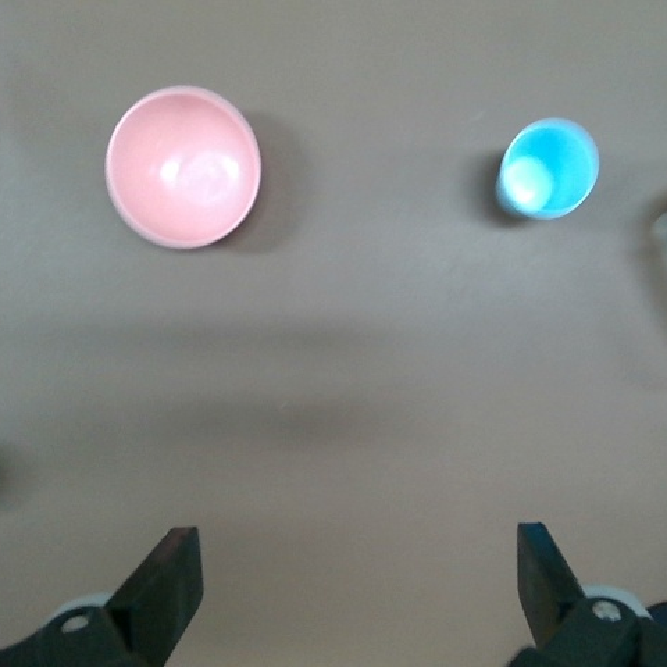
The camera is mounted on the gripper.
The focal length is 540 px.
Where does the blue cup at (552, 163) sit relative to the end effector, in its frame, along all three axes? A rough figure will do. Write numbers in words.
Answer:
right: sixteen centimetres, up: eighteen centimetres and forward: thirty-six centimetres
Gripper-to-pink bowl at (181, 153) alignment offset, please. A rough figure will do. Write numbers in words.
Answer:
left: nineteen centimetres and up: nineteen centimetres
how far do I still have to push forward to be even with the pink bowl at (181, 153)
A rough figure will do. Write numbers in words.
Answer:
thirty-six centimetres
